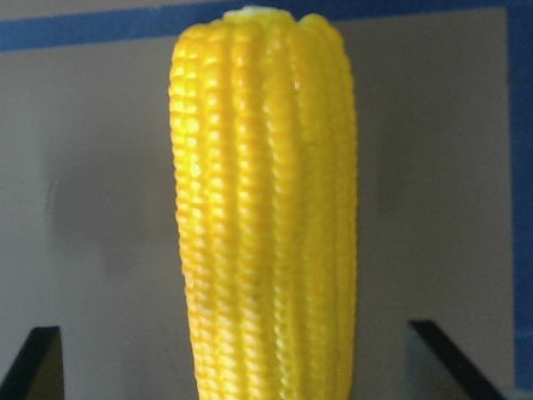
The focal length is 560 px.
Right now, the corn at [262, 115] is 0.07m from the gripper tips.
